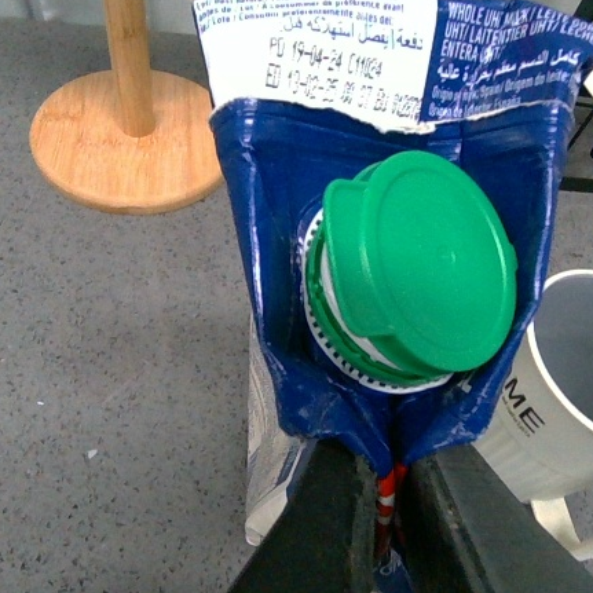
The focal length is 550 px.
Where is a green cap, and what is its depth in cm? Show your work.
Position in the image: (416, 278)
Endpoints: (375, 164), (464, 369)
Apparent size = √((464 − 375)² + (369 − 164)²) = 223 px
True size ≈ 3.1 cm
Depth = focal length × true size / apparent size = 550 × 3.1 / 223 = 7.6 cm
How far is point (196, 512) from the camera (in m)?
0.243
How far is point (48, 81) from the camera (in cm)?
38.5
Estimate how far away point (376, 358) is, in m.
0.078
